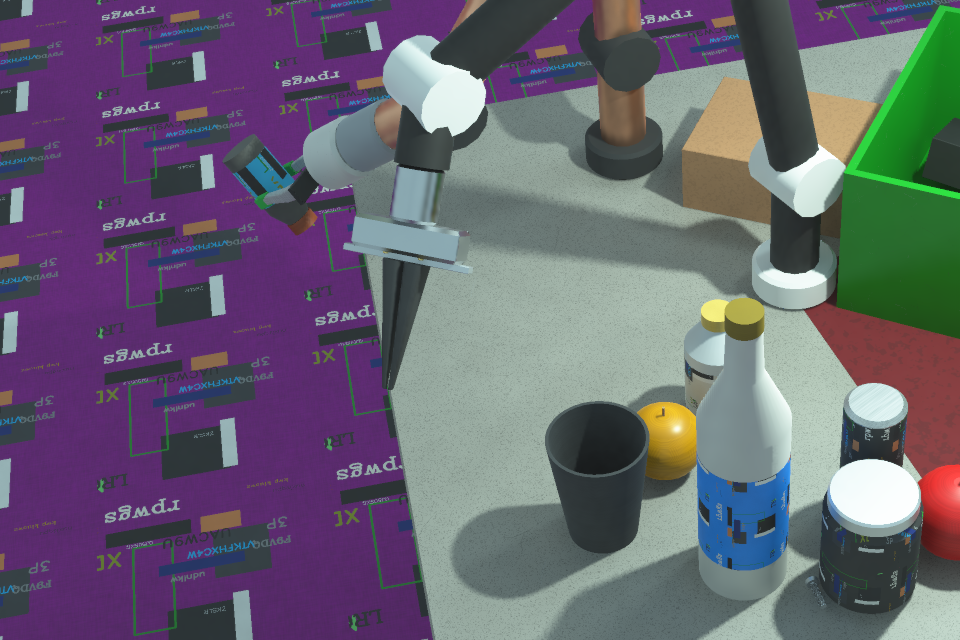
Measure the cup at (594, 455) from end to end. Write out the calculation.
True size ≈ 13.2 cm
Edges: (583, 548), (601, 401)
Size in pixels = √((601 - 583)² + (548 - 401)²) = 148 px
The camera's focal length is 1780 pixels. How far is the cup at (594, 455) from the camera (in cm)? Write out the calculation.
Distance from the camera = focal length × true size / size in pixels = 1780 × 13.2 / 148 = 158.8 cm
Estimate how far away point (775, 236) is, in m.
1.748
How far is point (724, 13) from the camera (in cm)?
350.8
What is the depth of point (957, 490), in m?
1.489
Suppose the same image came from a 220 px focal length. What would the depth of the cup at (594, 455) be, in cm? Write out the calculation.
Distance from the camera = focal length × true size / size in pixels = 220 × 13.2 / 148 = 19.6 cm
